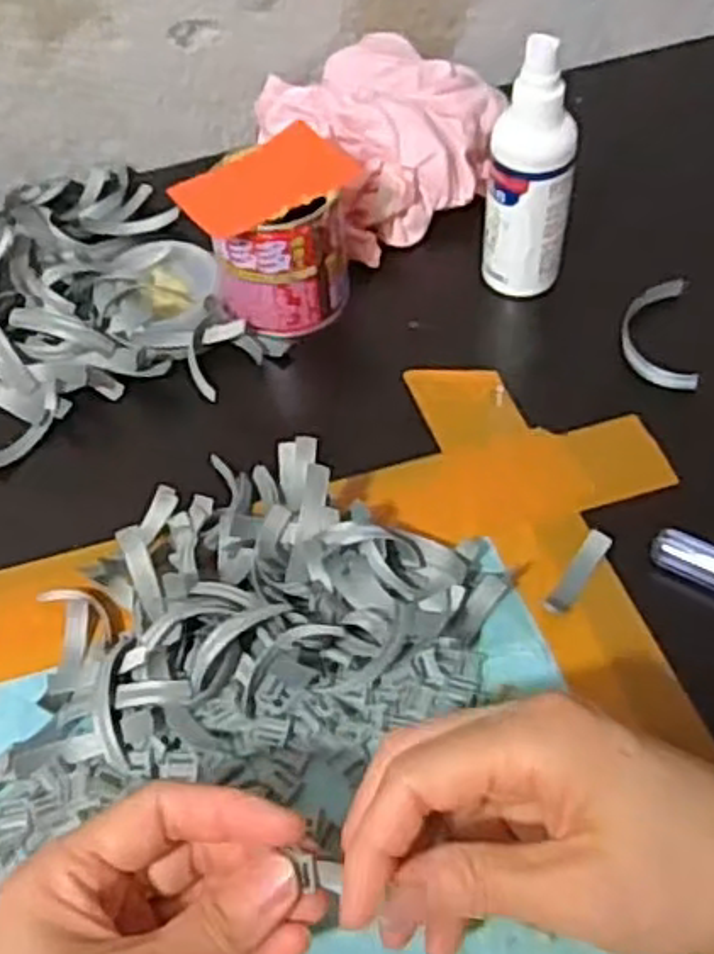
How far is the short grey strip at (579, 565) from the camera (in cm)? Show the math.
Opposite edges: (604, 532), (553, 612)
Physical size ≈ 3.9 cm
Size in pixels = √((604 - 553)² + (612 - 532)²) = 95 px
Focal length ≈ 1010 px
Distance from the camera = focal length · physical size / size in pixels = 1010 · 3.9 / 95 = 41.5 cm
